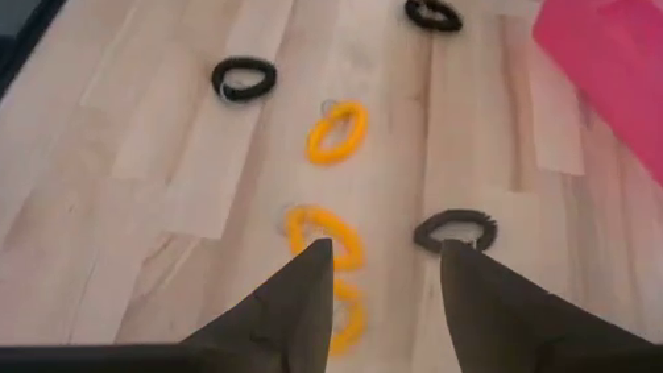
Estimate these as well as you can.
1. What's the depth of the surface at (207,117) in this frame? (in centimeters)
about 34.5 centimeters
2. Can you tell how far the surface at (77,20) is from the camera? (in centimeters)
about 38.3 centimeters
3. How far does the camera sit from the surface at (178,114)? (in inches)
about 13.6 inches
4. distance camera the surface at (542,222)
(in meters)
about 0.321 meters
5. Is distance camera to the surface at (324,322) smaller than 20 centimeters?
yes
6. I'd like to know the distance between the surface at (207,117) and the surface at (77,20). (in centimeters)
about 16.0 centimeters
